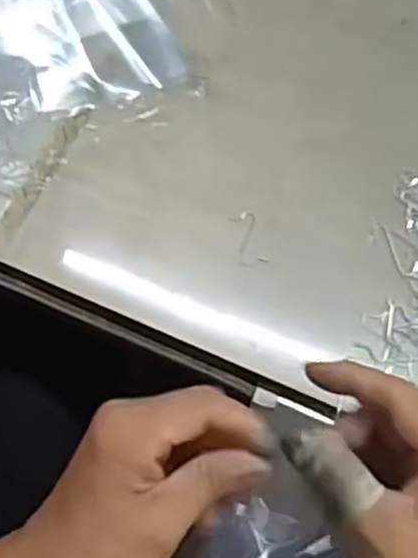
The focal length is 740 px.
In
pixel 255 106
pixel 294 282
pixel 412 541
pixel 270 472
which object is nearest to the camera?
pixel 412 541

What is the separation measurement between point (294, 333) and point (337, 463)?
0.111 metres

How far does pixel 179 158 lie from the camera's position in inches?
18.19

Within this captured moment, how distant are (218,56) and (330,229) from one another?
14.6cm

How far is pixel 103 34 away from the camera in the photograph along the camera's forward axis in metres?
0.498

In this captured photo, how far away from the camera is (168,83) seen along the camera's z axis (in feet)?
1.597

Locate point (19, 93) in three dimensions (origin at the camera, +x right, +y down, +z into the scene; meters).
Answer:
(-0.124, -0.122, 0.477)

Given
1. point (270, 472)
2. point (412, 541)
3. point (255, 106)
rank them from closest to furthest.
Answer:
point (412, 541) < point (270, 472) < point (255, 106)

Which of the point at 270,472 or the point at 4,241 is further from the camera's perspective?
the point at 4,241

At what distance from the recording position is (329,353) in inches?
16.32

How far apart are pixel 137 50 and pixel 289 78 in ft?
0.341

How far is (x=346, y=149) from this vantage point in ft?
1.547

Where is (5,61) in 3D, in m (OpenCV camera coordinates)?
(-0.135, -0.145, 0.482)

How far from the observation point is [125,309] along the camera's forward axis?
1.406 ft

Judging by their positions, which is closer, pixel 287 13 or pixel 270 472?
pixel 270 472

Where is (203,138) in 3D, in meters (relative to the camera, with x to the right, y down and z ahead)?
(-0.004, -0.089, 0.470)

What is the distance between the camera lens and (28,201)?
449mm

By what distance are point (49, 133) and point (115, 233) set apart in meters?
0.085

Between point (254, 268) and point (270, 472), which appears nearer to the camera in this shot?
point (270, 472)

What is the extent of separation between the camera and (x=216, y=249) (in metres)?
0.440

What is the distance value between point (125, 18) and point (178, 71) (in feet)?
0.185

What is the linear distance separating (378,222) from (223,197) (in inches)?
3.62

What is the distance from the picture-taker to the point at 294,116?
0.484m
